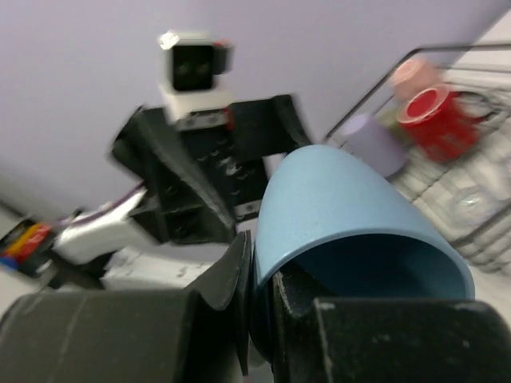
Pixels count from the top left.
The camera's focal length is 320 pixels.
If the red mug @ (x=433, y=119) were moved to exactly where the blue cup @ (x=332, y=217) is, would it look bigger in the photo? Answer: yes
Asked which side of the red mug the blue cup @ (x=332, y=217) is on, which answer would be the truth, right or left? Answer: left
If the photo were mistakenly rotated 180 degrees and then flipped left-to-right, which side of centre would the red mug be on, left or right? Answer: right
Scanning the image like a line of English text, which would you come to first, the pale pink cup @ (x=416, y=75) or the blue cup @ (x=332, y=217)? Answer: the blue cup
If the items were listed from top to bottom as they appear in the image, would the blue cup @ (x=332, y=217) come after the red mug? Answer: yes
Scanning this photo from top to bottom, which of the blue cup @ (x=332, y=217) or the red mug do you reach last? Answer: the blue cup
